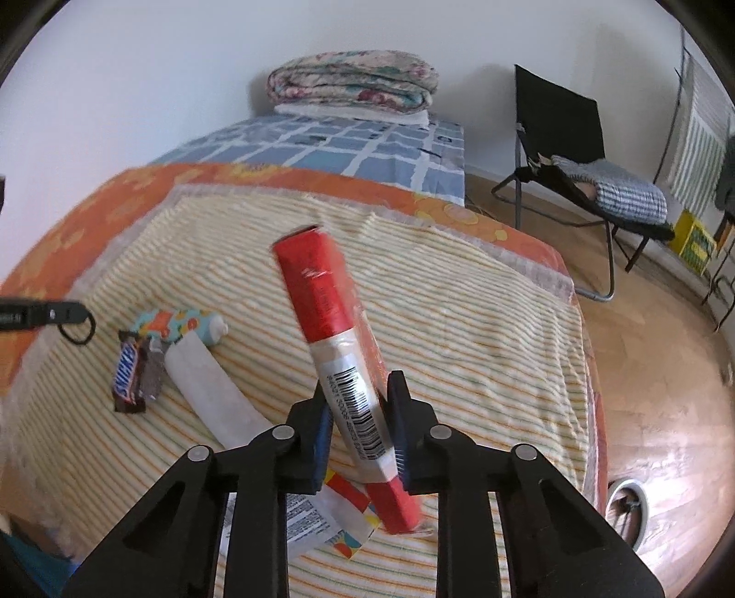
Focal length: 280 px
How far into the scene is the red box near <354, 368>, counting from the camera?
About 91 millimeters from the camera.
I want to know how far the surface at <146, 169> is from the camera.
549 millimeters or so.
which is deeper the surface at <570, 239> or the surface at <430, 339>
My answer is the surface at <570, 239>.
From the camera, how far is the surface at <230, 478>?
Its depth is about 62 millimeters.
